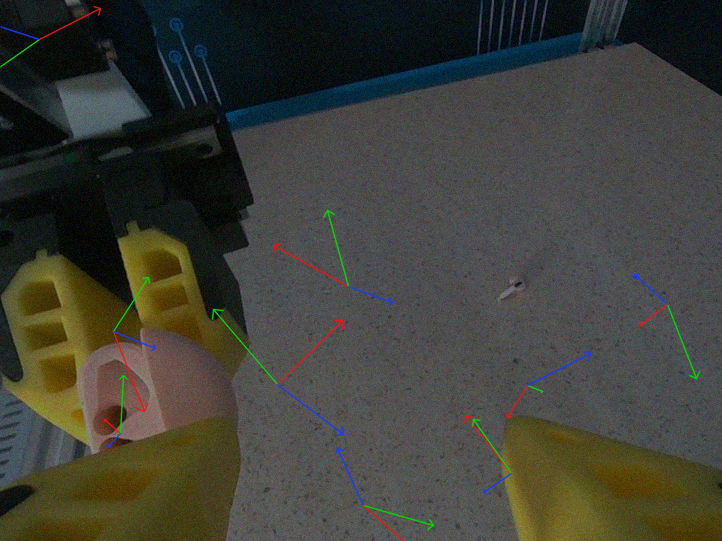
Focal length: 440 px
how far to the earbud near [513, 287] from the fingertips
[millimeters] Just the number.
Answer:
340
